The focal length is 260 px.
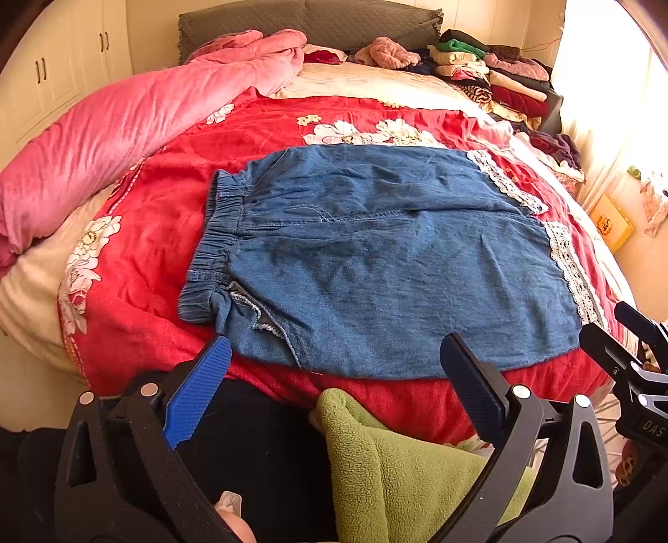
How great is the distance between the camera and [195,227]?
26.1 cm

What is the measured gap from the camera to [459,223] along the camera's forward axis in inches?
11.19

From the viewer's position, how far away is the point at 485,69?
1.134 m

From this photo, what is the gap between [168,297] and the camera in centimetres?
21.1

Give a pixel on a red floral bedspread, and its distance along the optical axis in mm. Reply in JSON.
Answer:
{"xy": [159, 217], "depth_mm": 274}

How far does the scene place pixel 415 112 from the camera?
486 millimetres

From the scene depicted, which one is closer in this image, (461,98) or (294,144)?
(294,144)

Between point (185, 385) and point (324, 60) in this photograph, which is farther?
point (324, 60)

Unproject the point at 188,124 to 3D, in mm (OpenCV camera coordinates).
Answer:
(-329, -323, 451)

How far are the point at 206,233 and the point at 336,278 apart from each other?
0.457 feet

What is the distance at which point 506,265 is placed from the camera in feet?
0.845

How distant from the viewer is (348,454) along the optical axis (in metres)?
0.117

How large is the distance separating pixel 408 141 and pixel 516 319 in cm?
36.8

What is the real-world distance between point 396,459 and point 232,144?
1.508 ft

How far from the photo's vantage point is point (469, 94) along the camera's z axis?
48.23 inches

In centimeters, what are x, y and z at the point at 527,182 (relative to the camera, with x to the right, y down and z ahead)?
(40.5, -17.6, 40.4)

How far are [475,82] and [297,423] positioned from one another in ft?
6.340

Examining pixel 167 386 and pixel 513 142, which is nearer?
pixel 167 386

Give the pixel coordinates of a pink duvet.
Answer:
[105,138]

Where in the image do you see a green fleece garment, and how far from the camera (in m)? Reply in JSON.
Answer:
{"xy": [397, 468], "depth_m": 0.115}
